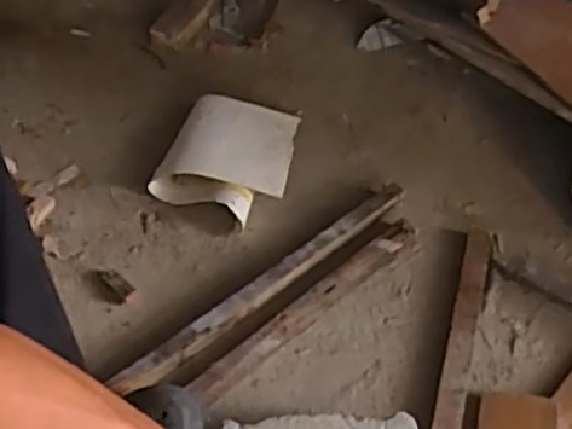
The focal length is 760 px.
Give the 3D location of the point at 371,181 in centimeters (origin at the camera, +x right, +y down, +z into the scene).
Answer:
(12.3, -4.7, 108.2)

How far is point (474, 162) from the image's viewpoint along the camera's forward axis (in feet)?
3.65

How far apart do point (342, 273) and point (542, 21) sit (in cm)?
58.2

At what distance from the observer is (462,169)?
1105 millimetres

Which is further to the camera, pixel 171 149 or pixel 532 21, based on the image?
pixel 532 21

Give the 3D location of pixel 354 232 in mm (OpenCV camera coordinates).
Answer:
(91, 24, 1000)

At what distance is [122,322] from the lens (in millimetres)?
923

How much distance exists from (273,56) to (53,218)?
45.6 centimetres

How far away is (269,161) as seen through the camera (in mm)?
1056

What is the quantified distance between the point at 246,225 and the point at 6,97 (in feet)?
1.41

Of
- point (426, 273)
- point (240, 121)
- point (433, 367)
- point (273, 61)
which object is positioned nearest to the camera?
point (433, 367)

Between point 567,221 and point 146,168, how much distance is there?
58.6 cm

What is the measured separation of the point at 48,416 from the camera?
13.51 inches

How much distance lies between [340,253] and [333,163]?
0.640 feet

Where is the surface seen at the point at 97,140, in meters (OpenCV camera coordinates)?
(-0.271, -0.107, 1.121)

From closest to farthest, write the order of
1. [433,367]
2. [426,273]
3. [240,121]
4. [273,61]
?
[433,367]
[426,273]
[240,121]
[273,61]

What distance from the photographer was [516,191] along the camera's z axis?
1.07 metres

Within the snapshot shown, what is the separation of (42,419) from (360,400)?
580 mm

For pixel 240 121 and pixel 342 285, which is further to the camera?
pixel 240 121

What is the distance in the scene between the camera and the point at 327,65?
4.150 feet

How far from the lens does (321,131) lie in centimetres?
117.2

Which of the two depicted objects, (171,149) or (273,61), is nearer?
(171,149)

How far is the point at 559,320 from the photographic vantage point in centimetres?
93.0
